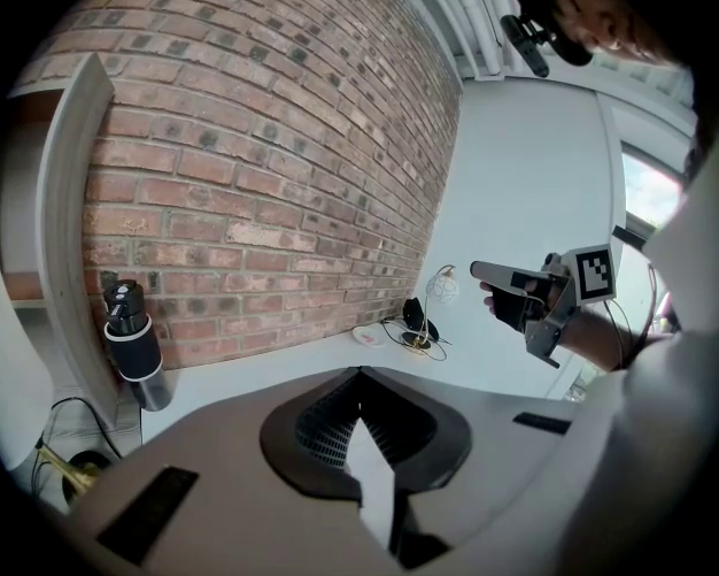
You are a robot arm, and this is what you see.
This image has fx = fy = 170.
Question: Can you tell me whether point (361, 207) or point (419, 332) is closer to the camera?
Answer: Point (361, 207)

Question: What's the distance from my viewpoint to point (488, 178)?
Answer: 0.839 metres

Question: How far back from point (345, 358) is point (492, 328) along the optical axis?
Answer: 0.306 metres

Question: Under 0.5 metres from the camera, point (440, 222)?
Answer: No

Question: Depth of point (338, 207) from the viewer?
Answer: 0.487 metres

Question: What is the Euclidean distance between point (361, 207) and point (492, 328)?
Answer: 1.004 metres

